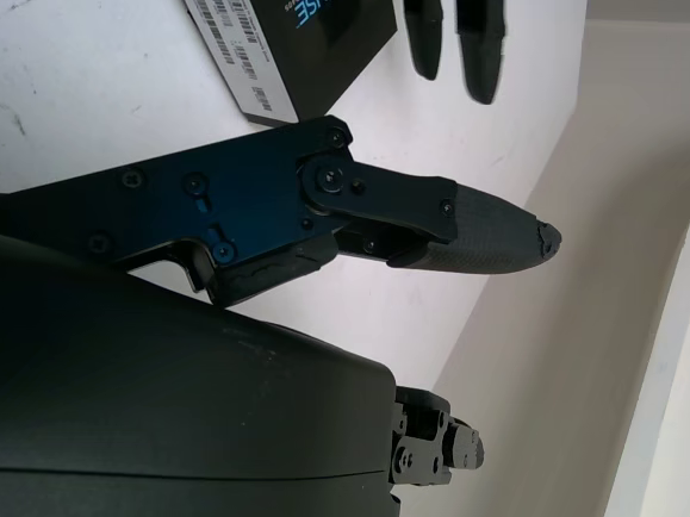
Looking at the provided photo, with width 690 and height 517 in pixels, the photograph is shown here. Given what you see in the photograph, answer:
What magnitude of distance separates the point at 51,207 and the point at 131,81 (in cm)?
13.5

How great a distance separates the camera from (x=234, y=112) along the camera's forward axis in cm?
23.0

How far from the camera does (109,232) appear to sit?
7.6 cm

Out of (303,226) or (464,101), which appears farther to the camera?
(464,101)

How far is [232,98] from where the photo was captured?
0.227m

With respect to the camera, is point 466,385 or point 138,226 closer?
point 138,226

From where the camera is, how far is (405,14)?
0.291 m

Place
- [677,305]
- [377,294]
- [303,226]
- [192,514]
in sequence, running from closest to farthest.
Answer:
[192,514] → [303,226] → [377,294] → [677,305]

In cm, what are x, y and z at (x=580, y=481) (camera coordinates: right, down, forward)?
(32.0, 30.4, 62.5)

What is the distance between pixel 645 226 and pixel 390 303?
21.62 inches

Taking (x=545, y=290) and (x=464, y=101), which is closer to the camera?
(x=464, y=101)

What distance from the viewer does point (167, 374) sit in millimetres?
62

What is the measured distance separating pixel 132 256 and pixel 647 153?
921 millimetres

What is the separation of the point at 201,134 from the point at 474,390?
598 millimetres

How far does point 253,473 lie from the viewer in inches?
2.76

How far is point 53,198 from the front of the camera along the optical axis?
0.240 ft

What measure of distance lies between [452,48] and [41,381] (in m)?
0.406

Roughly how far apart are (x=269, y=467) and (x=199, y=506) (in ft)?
0.038

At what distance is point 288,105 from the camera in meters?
0.208

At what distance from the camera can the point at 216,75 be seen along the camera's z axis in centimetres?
21.6

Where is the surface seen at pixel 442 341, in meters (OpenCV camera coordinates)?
(0.125, 0.106, 0.597)

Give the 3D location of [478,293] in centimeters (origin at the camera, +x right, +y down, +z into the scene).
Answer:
(19.3, 5.1, 67.1)

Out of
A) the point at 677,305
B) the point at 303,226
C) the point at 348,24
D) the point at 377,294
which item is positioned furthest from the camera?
the point at 677,305
